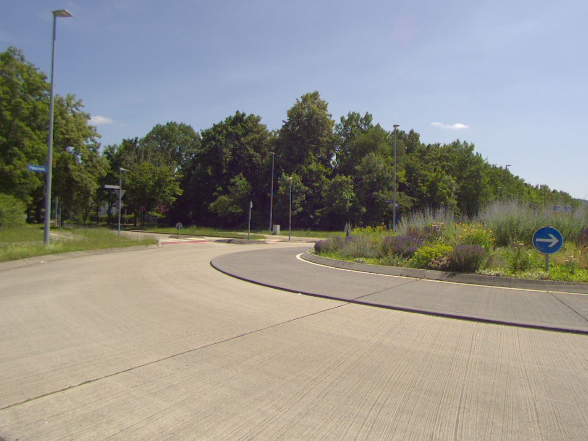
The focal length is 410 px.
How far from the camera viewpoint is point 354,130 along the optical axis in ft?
194

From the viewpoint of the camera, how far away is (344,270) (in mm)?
9870

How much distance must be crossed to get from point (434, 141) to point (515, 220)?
6599 centimetres

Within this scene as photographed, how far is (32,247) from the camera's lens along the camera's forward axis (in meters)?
13.5

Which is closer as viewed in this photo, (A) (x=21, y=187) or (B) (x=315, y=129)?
(A) (x=21, y=187)

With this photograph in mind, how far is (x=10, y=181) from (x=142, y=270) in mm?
31808

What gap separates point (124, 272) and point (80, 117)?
137 ft

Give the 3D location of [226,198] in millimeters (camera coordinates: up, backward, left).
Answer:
(2788, -54124, 8857)

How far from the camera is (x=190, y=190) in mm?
58335

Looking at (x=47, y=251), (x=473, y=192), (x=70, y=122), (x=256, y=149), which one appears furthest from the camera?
(x=473, y=192)

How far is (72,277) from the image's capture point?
9.16m

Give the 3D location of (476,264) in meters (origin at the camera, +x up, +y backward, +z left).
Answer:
(-0.95, -9.15, -4.07)

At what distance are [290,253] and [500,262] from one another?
7000 mm

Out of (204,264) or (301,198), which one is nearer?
(204,264)

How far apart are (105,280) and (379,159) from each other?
147 feet

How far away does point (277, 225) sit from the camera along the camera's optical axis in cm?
4490

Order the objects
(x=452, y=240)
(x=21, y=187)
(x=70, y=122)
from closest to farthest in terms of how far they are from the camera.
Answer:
(x=452, y=240)
(x=21, y=187)
(x=70, y=122)

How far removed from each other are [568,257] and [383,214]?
47118 millimetres

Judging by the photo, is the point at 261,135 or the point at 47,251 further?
the point at 261,135

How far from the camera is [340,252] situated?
1193 centimetres

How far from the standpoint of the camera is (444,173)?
196ft

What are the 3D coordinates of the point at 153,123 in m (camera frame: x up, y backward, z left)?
(15.50, -68.60, 23.24)

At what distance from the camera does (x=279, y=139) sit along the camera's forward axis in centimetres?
5699
